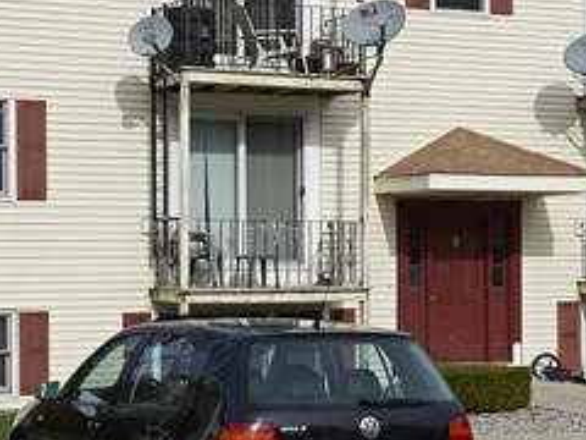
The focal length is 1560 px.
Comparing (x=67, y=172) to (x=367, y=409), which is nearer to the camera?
(x=367, y=409)

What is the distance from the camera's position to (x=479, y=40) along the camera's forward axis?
21.5 metres

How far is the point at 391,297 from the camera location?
2099 centimetres

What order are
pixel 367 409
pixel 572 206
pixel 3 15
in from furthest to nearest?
pixel 572 206, pixel 3 15, pixel 367 409

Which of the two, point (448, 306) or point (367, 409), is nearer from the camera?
point (367, 409)

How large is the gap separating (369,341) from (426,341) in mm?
12301

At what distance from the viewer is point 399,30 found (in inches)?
762

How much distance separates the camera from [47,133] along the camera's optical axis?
1898cm

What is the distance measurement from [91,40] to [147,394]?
35.1 ft

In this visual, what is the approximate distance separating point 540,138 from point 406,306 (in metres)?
3.13

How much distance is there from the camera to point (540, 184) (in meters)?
20.0

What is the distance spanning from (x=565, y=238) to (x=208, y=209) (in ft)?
17.8

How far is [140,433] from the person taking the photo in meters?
9.00

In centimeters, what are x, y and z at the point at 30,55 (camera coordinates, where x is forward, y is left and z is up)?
(1893, 319, 200)

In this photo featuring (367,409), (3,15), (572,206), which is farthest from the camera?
(572,206)

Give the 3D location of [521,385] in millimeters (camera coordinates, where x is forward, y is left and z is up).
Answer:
(17531, -2558, -1845)

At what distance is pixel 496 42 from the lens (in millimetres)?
21615

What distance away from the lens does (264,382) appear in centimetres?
853

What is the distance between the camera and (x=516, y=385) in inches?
688

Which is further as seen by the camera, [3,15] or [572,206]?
[572,206]

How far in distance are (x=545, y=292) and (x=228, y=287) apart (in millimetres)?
5195

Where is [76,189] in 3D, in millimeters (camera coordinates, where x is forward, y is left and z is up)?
(19160, 2650, 376)

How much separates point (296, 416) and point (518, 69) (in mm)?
14112
